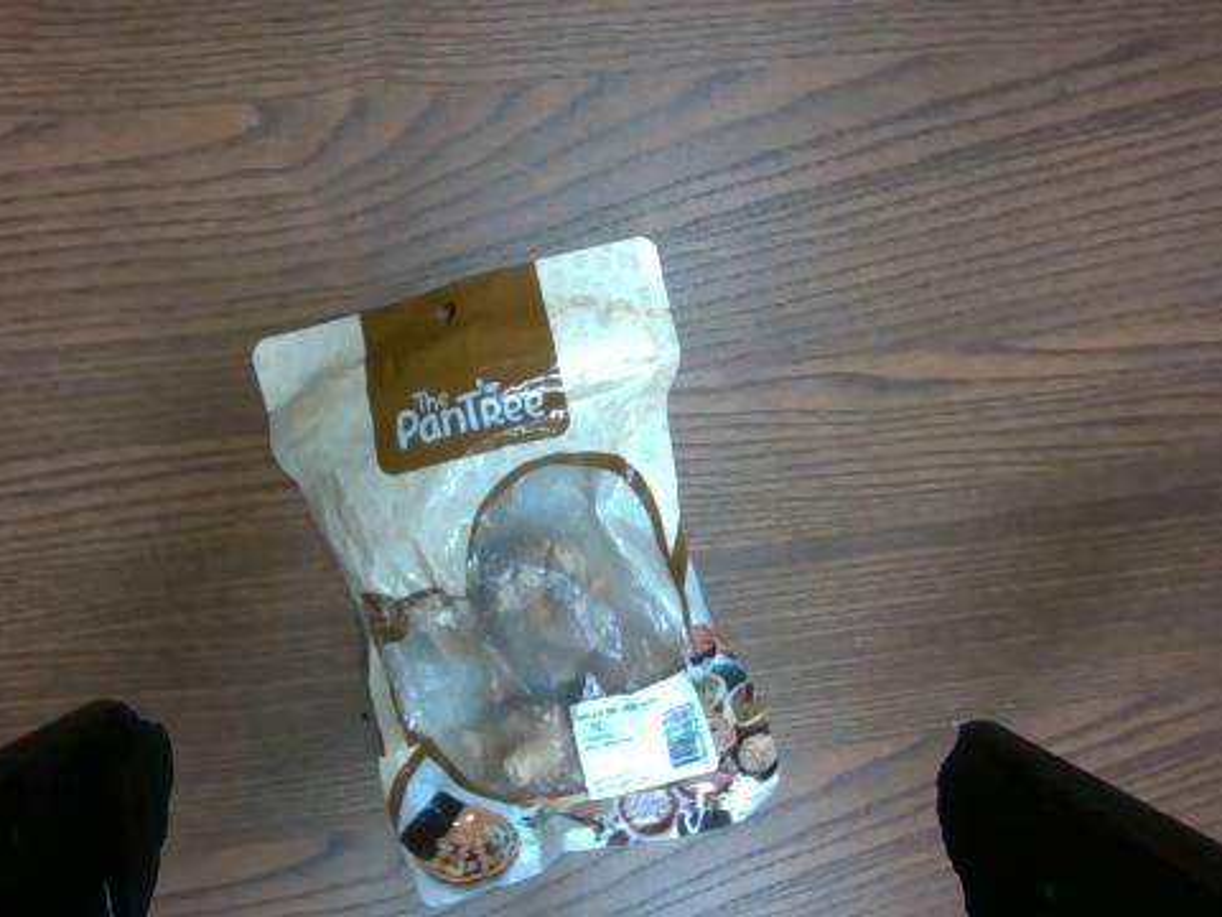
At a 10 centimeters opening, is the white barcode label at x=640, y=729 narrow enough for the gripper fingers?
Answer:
Yep.
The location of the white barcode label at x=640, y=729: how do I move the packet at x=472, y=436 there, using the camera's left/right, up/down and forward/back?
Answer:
6.0 centimeters right / 10.6 centimeters down / 1.1 centimeters forward.
